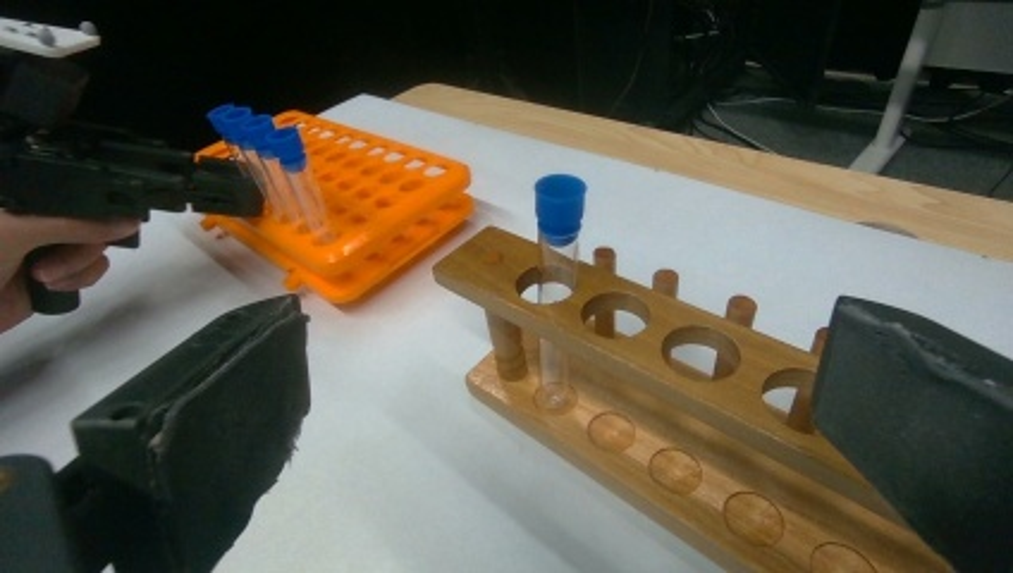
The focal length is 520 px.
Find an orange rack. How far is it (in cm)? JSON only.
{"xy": [400, 201], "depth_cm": 32.8}
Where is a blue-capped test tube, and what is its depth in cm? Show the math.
Position in the image: (283, 137)
Opposite edges: (280, 130), (328, 240)
Size in pixels = sqrt((328 - 280)^2 + (240 - 130)^2) = 120 px
Physical size ≈ 6.5 cm
Distance from the camera = focal length * physical size / size in pixels = 520 * 6.5 / 120 = 28.2 cm
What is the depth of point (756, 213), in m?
0.341
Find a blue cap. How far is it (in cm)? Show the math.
Position in the image: (560, 189)
Opposite edges: (560, 175), (560, 244)
Size in pixels = 244 - 175 = 69 px
Physical size ≈ 2.2 cm
Distance from the camera = focal length * physical size / size in pixels = 520 * 2.2 / 69 = 16.6 cm
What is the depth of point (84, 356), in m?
0.332
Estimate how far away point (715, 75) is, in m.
1.808
